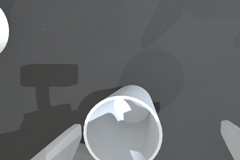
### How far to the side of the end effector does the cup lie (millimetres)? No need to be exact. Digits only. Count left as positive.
33

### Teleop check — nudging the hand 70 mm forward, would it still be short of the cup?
Yes

